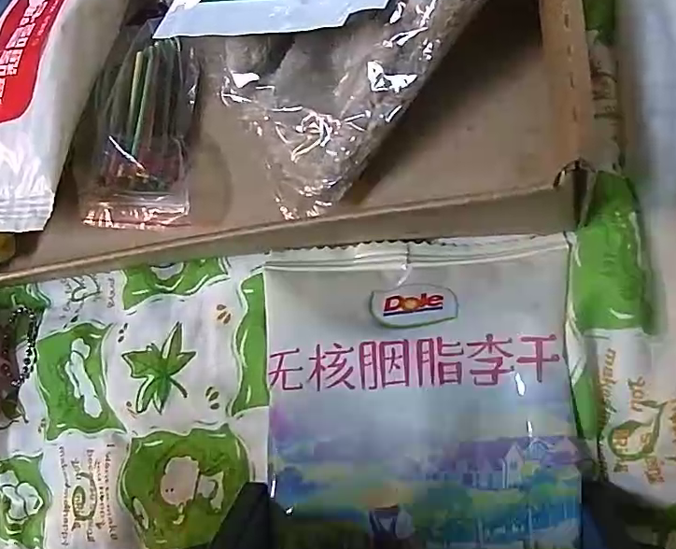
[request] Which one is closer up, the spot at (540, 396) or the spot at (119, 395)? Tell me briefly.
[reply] That's the spot at (540, 396).
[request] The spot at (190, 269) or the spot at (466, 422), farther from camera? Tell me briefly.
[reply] The spot at (190, 269), I'd say.
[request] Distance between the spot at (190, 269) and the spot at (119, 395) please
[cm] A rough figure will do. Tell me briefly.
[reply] Roughly 5 cm.
